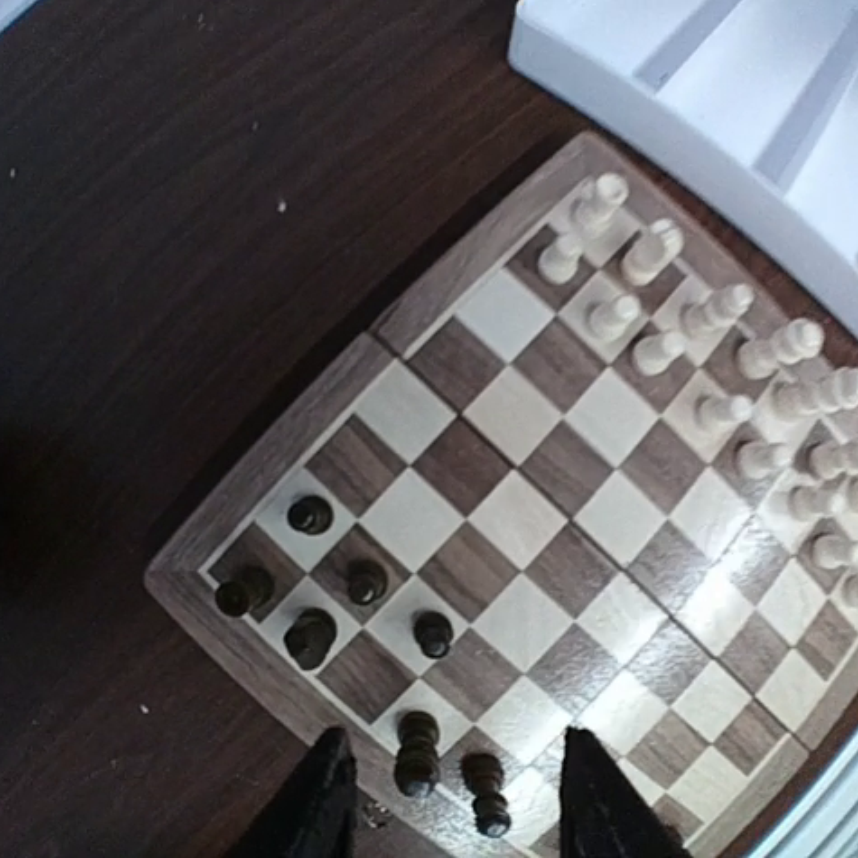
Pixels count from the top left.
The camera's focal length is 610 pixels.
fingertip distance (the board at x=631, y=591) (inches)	6.4
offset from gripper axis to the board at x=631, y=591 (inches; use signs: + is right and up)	[2.8, -2.7]
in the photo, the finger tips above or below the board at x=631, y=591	below
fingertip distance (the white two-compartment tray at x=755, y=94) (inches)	14.5
